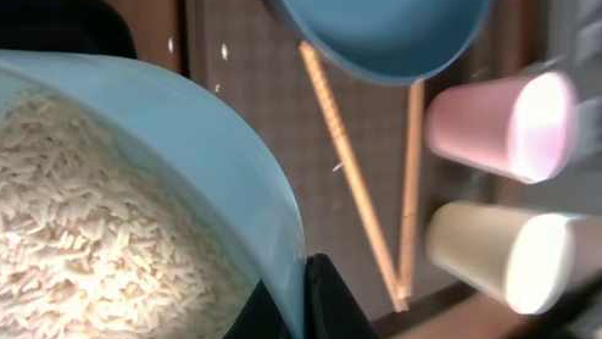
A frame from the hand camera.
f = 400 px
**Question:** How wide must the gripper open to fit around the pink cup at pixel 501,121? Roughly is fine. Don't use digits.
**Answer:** seven centimetres

